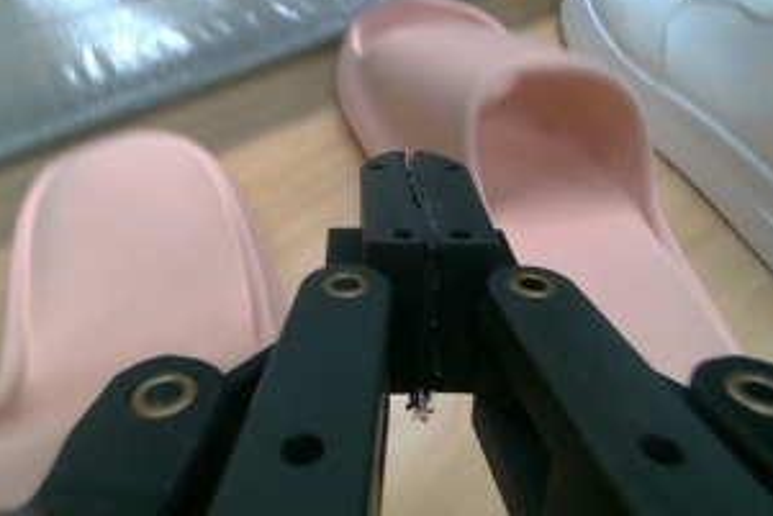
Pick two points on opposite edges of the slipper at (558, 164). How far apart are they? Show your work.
True size ≈ 18.3 cm
Opposite edges: (360, 15), (684, 259)
Apparent size = √((684 - 360)² + (259 - 15)²) = 406 px
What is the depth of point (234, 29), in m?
0.321
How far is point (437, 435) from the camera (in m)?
0.195
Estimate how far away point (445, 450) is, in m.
0.193
